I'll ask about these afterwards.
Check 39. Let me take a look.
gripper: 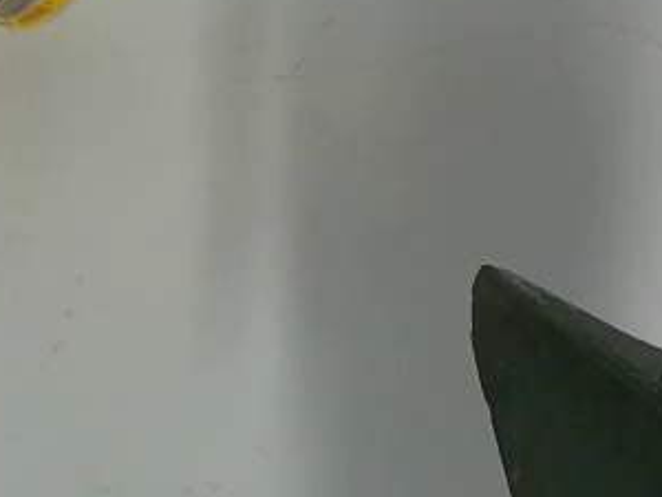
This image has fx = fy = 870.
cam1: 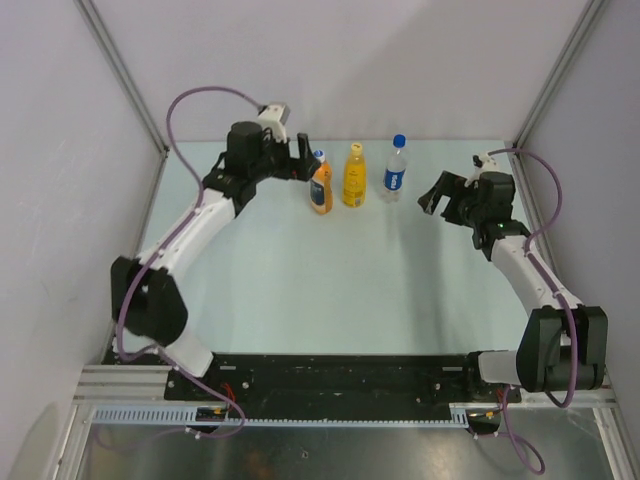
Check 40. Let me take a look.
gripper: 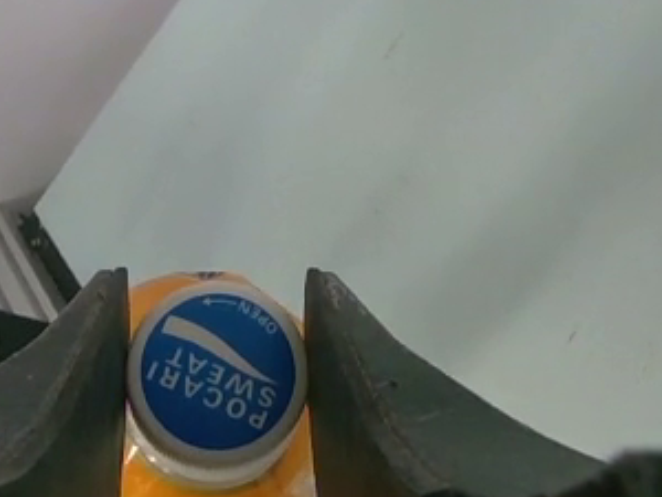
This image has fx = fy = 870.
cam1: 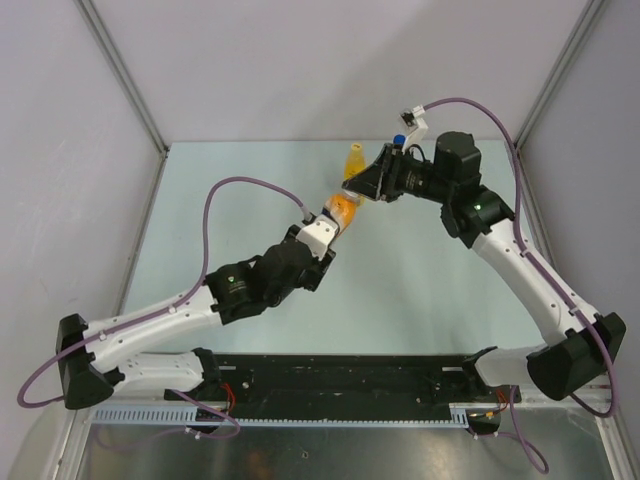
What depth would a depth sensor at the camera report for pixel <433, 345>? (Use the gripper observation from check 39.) 30.4 centimetres
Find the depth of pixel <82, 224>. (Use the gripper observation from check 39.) 35.8 centimetres
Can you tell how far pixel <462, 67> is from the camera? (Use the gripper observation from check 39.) 30.3 centimetres
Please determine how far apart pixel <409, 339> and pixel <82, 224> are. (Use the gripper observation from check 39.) 14.7 centimetres
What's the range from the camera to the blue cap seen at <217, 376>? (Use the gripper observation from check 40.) 12.8 centimetres
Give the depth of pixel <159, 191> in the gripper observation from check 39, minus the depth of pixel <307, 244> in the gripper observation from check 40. -25.4 centimetres
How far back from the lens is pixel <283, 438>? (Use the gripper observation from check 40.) 12.9 centimetres
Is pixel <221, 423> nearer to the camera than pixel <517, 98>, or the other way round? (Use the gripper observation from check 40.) Pixel <221, 423>
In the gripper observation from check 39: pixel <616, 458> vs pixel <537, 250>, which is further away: Pixel <537, 250>
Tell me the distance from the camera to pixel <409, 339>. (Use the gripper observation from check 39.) 30.8 centimetres
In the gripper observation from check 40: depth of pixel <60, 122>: 83.4 centimetres
